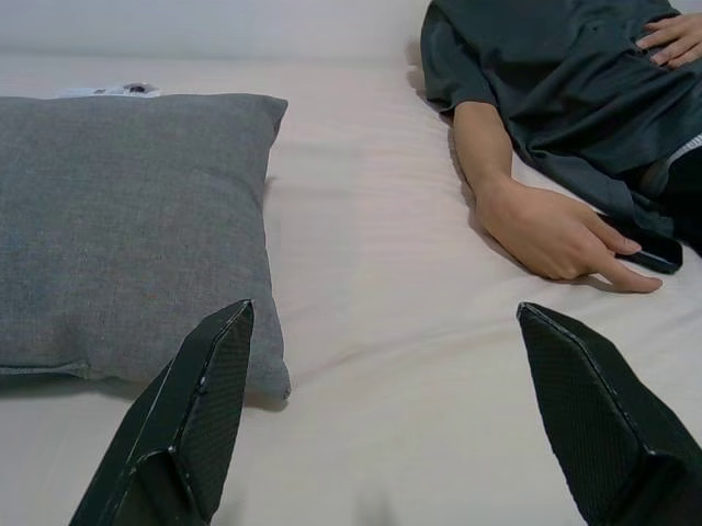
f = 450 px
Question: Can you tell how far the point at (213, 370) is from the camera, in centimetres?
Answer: 8.2

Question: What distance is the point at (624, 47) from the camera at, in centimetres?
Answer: 55.2

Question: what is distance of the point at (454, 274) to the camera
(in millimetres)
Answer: 415

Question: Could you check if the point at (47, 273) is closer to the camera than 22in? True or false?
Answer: true

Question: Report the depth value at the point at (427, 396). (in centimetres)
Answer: 30.9

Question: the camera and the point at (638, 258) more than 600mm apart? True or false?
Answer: false

